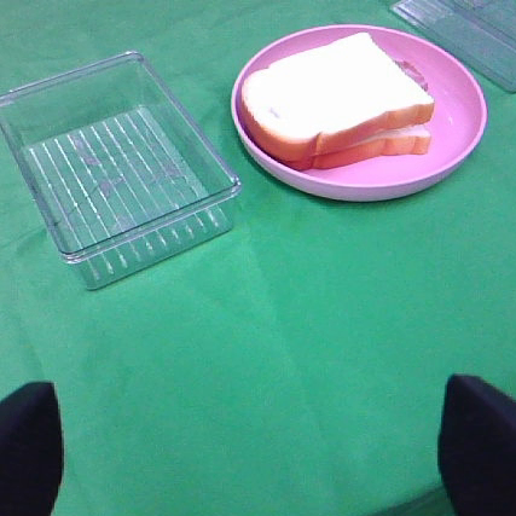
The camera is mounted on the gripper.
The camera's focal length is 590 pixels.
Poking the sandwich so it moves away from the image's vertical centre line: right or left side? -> left
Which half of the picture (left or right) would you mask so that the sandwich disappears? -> right
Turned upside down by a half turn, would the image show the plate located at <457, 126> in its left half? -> yes
